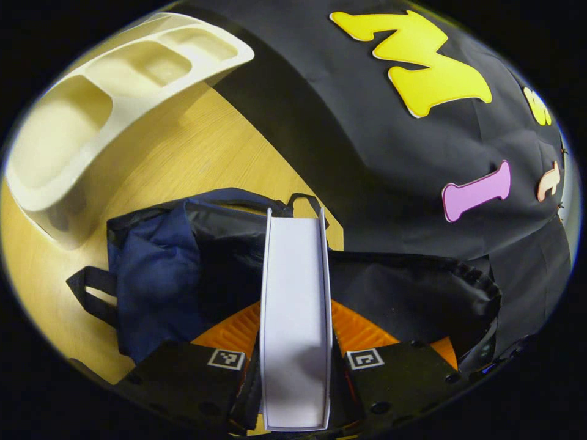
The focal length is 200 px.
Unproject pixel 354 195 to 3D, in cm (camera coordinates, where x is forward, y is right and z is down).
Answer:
(50.8, 16.8, -7.7)

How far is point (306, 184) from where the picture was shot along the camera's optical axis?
1.748ft

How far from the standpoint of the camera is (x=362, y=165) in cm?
42.4

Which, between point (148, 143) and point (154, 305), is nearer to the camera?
point (154, 305)

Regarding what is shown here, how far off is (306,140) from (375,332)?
42.4 centimetres

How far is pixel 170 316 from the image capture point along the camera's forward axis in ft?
0.460

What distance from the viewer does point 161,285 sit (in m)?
0.149

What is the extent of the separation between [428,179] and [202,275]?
0.519 metres

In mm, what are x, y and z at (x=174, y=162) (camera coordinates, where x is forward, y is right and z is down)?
(228, -170, -95)

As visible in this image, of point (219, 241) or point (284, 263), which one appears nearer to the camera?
point (284, 263)

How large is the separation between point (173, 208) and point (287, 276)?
14.2cm

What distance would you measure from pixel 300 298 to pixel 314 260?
2.8 cm

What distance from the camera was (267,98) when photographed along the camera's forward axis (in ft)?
1.076

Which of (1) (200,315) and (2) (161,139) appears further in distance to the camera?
(2) (161,139)

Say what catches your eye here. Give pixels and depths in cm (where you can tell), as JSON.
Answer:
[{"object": "cream bookshelf", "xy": [106, 79]}, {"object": "wooden table", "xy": [197, 146], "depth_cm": 26.8}, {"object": "white book", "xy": [295, 287], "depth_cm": 10.5}, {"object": "navy schoolbag", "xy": [155, 269], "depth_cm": 14.9}]

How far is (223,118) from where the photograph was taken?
32.8 centimetres

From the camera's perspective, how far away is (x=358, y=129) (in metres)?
0.353

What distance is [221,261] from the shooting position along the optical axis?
0.203 metres
